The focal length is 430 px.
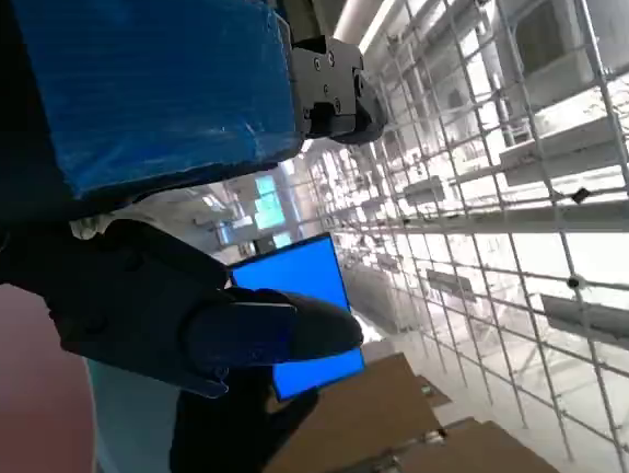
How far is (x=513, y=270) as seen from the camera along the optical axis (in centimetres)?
369.2

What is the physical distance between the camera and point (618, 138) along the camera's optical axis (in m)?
2.45

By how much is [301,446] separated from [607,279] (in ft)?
8.87

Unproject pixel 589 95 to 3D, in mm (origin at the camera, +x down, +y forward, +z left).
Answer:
(-846, 2595, -1651)

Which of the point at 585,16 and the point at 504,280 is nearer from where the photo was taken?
the point at 585,16

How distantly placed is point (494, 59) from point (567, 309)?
1.95m

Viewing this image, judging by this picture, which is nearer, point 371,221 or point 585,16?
point 585,16

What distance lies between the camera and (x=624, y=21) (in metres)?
2.31

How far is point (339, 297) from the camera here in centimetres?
148.8

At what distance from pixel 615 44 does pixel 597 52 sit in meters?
0.09

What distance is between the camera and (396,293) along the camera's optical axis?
5788 mm

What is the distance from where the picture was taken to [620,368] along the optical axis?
2926 mm

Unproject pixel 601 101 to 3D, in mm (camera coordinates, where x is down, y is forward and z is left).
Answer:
(-791, 2527, -1677)

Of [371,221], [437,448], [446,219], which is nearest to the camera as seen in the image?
[437,448]

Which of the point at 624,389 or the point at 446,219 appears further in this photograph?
the point at 446,219

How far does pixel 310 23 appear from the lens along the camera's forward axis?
5292 mm

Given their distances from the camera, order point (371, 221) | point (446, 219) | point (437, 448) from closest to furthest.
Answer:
1. point (437, 448)
2. point (446, 219)
3. point (371, 221)

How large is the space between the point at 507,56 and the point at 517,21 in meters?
0.24

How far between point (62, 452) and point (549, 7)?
3.30 m

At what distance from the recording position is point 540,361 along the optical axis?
3634 millimetres

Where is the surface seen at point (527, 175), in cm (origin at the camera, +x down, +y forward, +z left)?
(-45.4, 322.8, -159.5)

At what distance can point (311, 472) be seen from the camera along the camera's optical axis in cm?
345.5

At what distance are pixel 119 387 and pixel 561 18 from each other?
10.004 feet
